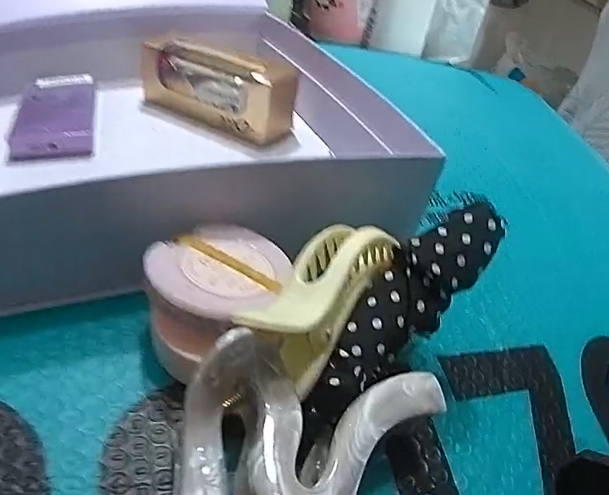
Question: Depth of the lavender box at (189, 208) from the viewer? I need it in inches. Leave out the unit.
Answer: 7.6

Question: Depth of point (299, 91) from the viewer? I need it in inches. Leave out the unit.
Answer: 13.8

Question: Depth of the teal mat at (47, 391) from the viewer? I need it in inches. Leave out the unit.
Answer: 6.3

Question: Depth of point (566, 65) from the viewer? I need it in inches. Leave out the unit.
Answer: 79.1

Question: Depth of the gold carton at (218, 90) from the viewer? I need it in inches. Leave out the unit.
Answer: 11.9

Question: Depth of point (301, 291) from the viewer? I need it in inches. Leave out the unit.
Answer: 6.4

